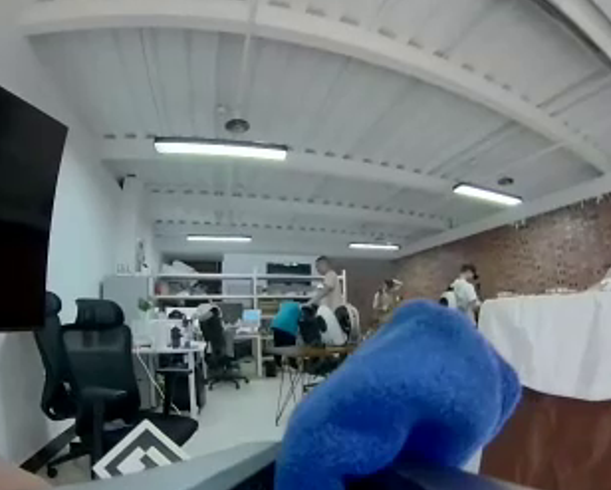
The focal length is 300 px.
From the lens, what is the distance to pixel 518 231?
4188 mm

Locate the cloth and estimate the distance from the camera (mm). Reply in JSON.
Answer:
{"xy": [373, 385], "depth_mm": 71}

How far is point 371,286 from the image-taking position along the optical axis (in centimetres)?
511.9

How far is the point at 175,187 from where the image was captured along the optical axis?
4.157 m

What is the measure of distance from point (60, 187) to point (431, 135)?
3582mm

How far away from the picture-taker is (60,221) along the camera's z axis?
7.029 feet

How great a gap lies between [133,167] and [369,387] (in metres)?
4.179

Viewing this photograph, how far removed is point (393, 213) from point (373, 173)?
1393 mm

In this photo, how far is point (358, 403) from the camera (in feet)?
0.226

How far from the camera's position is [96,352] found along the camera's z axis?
143.7cm

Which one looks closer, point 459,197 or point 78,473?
point 78,473

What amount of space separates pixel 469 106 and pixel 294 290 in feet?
11.085

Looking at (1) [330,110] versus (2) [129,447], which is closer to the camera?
(2) [129,447]

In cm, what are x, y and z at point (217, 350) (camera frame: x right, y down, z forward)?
(-121.3, 139.7, 379.9)

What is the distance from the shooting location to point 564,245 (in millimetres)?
3384

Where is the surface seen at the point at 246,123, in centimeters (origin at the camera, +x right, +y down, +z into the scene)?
(-47.0, -98.4, 238.5)

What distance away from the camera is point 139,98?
2437mm

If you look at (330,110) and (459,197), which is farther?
(459,197)
